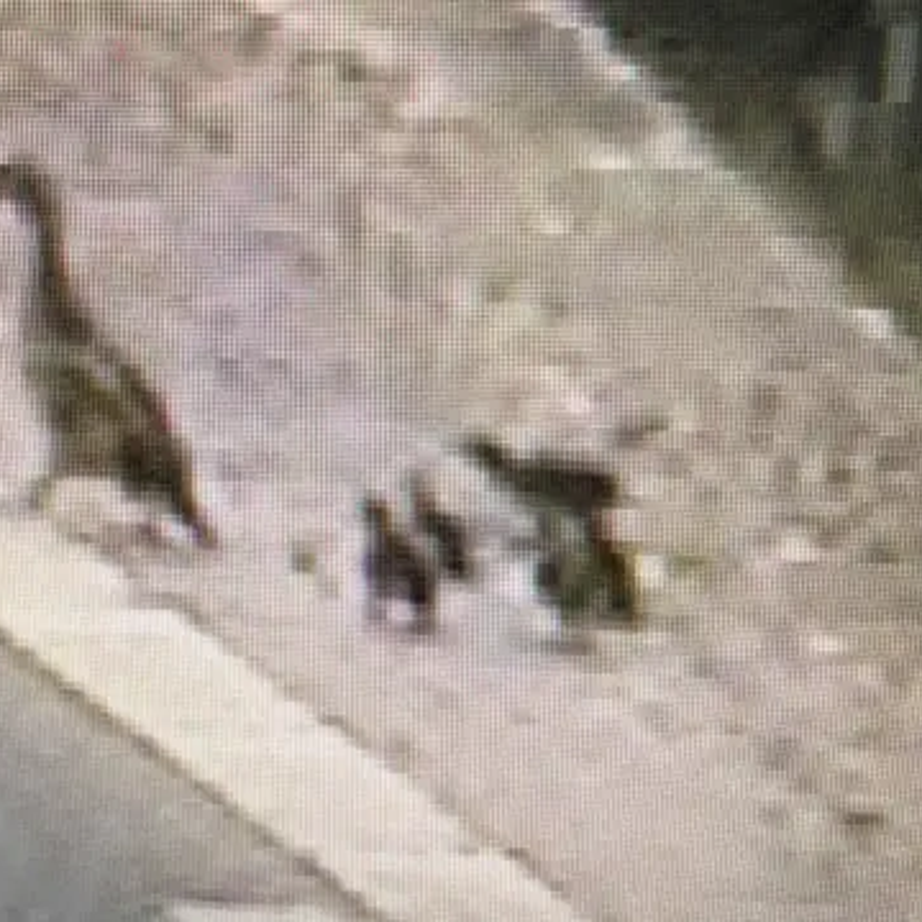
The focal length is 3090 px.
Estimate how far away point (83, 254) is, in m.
2.85
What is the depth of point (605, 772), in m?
3.31
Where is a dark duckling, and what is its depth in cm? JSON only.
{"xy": [395, 569], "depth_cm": 316.6}
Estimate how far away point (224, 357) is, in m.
2.92
